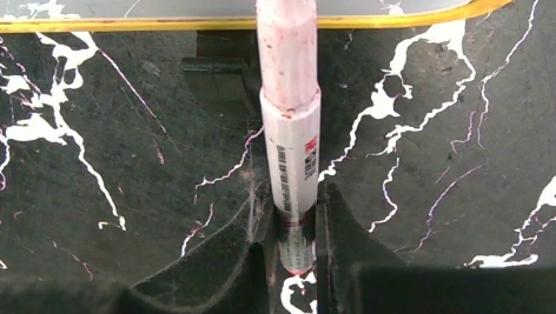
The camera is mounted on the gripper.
<question>Along the viewing direction, how far away is the spot at pixel (451, 233)?
a. 0.176 meters b. 0.282 meters</question>
<answer>a</answer>
<question>When you look at this picture and think about how far things are from the camera, which would you say is nearer, the spot at pixel (481, 46) or the spot at pixel (283, 149)?
a. the spot at pixel (481, 46) b. the spot at pixel (283, 149)</question>
<answer>b</answer>
<question>Calculate the distance from the spot at pixel (40, 228) to the spot at pixel (283, 149).
a. 0.080 meters b. 0.137 meters</question>
<answer>b</answer>
<question>Which one's nearer, the spot at pixel (40, 228) or the spot at pixel (415, 120)?
a. the spot at pixel (415, 120) b. the spot at pixel (40, 228)</question>
<answer>a</answer>
